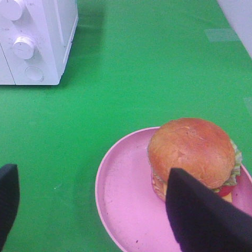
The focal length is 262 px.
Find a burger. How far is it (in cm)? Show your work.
Location: (191, 152)
Opposite edges: (149, 158), (241, 160)
Span in pixels = √((241 - 149)² + (160 - 158)²) = 92 px
Actual span ≈ 11.1 cm
Depth = focal length · actual span / span in pixels = 262 · 11.1 / 92 = 31.6 cm
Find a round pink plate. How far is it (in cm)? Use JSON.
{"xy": [128, 195], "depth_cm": 37.0}
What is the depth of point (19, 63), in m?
0.50
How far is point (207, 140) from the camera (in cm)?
30.3
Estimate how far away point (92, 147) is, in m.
0.44
